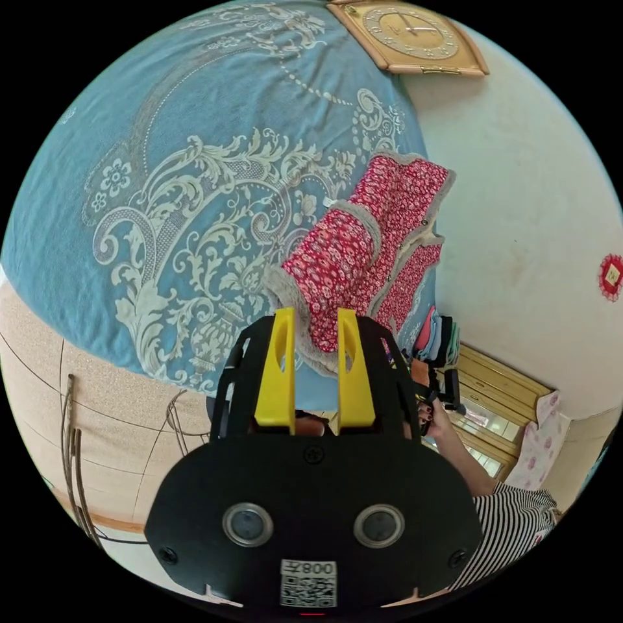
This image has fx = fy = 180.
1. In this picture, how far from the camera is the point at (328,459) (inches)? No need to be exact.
2 inches.
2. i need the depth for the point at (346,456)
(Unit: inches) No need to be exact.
2 inches.
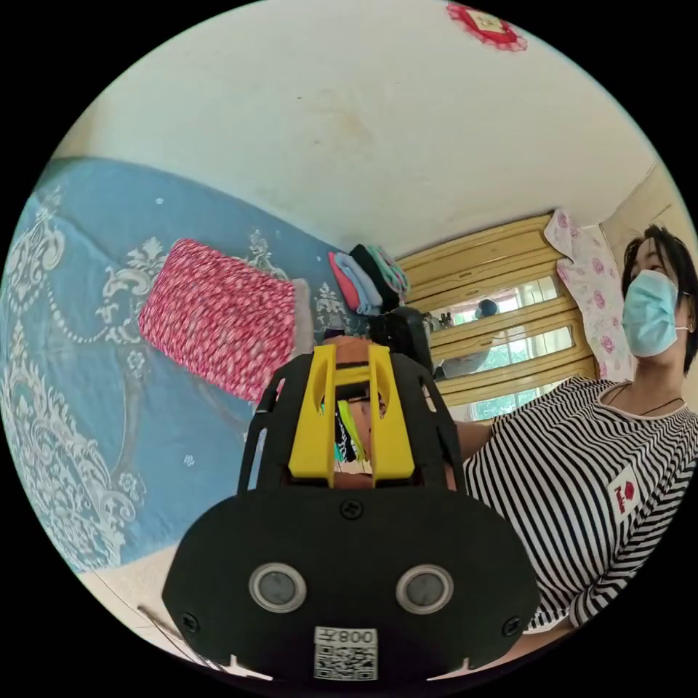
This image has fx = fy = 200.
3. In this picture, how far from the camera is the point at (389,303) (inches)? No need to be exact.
40 inches.
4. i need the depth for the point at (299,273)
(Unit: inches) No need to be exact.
30 inches.
